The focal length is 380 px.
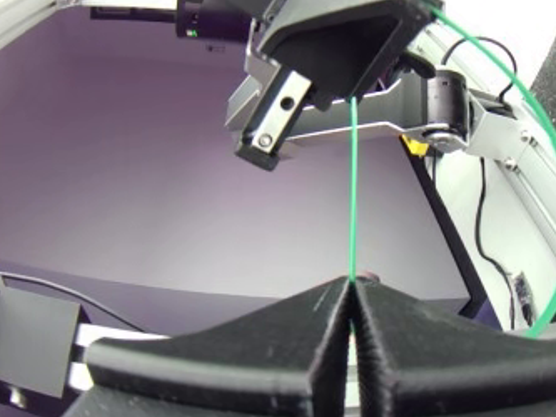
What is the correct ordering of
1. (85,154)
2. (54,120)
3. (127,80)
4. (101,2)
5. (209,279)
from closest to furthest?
(101,2)
(209,279)
(85,154)
(54,120)
(127,80)

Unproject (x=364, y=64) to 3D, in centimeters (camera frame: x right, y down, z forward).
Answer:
(3.2, -5.6, 13.8)

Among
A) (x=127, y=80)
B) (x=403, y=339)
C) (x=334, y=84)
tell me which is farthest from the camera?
(x=127, y=80)

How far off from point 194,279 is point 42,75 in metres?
1.933

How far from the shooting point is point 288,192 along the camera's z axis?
182.2cm

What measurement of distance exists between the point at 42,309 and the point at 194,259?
132.7 cm

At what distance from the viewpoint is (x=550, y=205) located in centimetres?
30.9

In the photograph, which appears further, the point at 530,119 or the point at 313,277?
the point at 313,277

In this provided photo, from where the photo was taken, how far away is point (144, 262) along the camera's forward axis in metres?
1.383

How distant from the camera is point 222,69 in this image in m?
2.661

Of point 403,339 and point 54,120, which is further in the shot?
point 54,120

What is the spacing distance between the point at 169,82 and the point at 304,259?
1585mm

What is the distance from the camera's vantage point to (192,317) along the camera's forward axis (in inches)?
56.55

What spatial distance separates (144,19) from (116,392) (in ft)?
9.854

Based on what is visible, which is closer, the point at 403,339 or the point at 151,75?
the point at 403,339

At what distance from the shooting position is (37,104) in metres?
1.940

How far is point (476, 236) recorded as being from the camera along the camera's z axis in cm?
48.0

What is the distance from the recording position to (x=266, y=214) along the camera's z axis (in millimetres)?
1687

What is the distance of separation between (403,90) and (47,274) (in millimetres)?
1438

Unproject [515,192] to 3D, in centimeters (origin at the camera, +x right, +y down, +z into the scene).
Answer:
(26.2, -1.5, 36.4)

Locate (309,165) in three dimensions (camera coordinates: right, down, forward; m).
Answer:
(0.166, -0.225, 1.999)

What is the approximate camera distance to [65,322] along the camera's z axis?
139mm

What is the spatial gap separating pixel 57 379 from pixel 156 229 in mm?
1447
